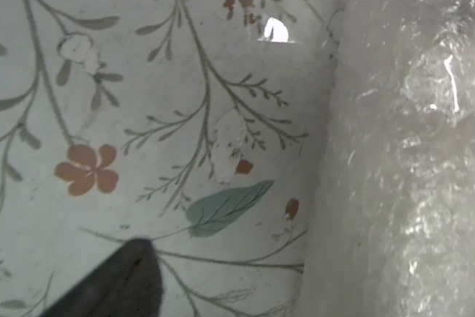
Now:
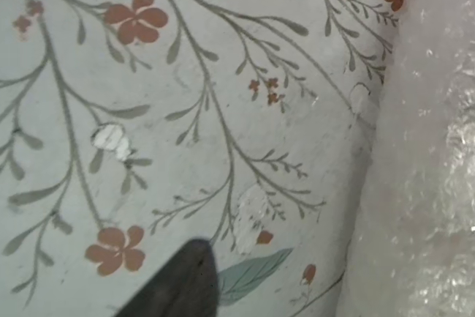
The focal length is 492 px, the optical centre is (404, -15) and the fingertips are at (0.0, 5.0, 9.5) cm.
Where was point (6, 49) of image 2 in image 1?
out of view
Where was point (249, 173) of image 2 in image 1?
[226, 98]
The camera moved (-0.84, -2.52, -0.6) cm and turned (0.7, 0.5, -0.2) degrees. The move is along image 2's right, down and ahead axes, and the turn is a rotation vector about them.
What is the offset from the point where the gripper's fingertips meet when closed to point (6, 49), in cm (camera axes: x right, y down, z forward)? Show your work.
Same point in image 1: out of view, so can't triangulate
Estimated depth ≈ 13.5 cm
Right of the camera ≈ -10.9 cm
Down from the camera ≈ 1.6 cm
From the fingertips = (right, down, depth) − fingertips = (-10.9, 1.6, 13.5) − (0.0, 5.0, 9.5) = (-10.9, -3.4, 4.0) cm
Is that point where the fingertips would close? no
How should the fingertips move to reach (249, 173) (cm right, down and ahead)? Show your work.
Same point in image 1: (226, 98)
Lens distortion: small
Corrected for the turn = (226, 98) rotated by (-0.7, -0.5, 0.2) degrees = (220, 104)
Disparity in y = 104 − 173 = -69 px
Pixels from centre = 104 − (-15) = 119 px
Depth = (focal length × move down − pixels from centre × move ahead) / disparity = (492 × (-2.52) − 119 × (-0.6)) / (-69) = (-1239.84 − (-71.4)) / (-69) = -1168.44 / (-69) = 16.9 cm
Right of the camera ≈ -5.3 cm
Down from the camera ≈ 6.1 cm
From the fingertips = (right, down, depth) − fingertips = (-5.3, 6.1, 16.9) − (0.0, 5.0, 9.5) = (-5.3, 1.1, 7.4) cm
Is that point where the fingertips would close? no
